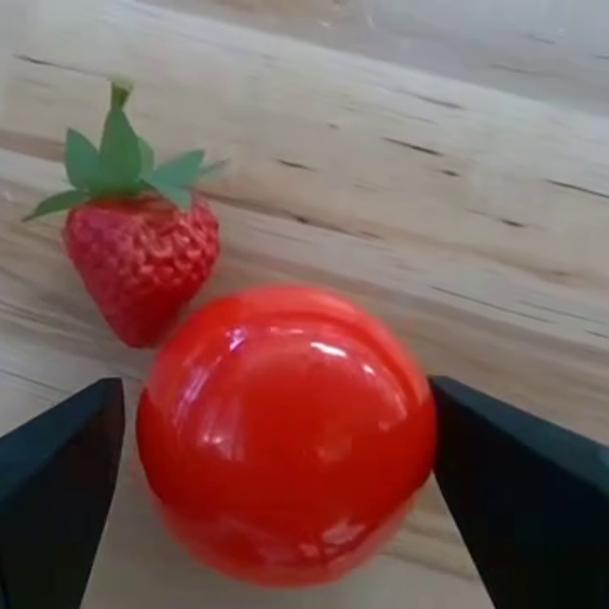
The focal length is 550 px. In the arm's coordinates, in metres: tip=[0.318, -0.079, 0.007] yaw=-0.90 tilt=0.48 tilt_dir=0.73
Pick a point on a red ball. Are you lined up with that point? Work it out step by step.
Red ball: pixel (283, 430)
Going straight down, the gripper lands at: (280, 399)
Gap right in the image ≈ -0.001 m
Gap up in the image ≈ -0.003 m
Image right, in the arm's axes = (cos(yaw), sin(yaw)) = (cos(-0.90), sin(-0.90)) = (0.622, -0.783)
Image up, in the arm's axes = (-sin(yaw), cos(yaw)) = (0.783, 0.622)
Move = gap right × image right + gap up × image up = -0.001 × (0.622, -0.783) + (-0.003) × (0.783, 0.622) = (-0.003, -0.001) m
Target = tip + move = (0.318, -0.079) + (-0.003, -0.001) = (0.315, -0.080) m
Distance to move = √((-0.003)² + (-0.001)²) = 0.003 m
Lined up (within 0.02 m)? 0.003 < 0.02, so yes
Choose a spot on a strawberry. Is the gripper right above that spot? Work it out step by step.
Strawberry: pixel (137, 246)
Going straight down, the gripper lands at: (280, 399)
Gap right in the image ≈ -0.026 m
Gap up in the image ≈ 0.028 m
Image right, in the arm's axes = (cos(yaw), sin(yaw)) = (cos(-0.90), sin(-0.90)) = (0.622, -0.783)
Image up, in the arm's axes = (-sin(yaw), cos(yaw)) = (0.783, 0.622)
Move = gap right × image right + gap up × image up = -0.026 × (0.622, -0.783) + 0.028 × (0.783, 0.622) = (0.006, 0.038) m
Target = tip + move = (0.318, -0.079) + (0.006, 0.038) = (0.324, -0.041) m
Distance to move = √(0.006² + 0.038²) = 0.038 m
Lined up (within 0.02 m)? 0.038 ≥ 0.02, so no
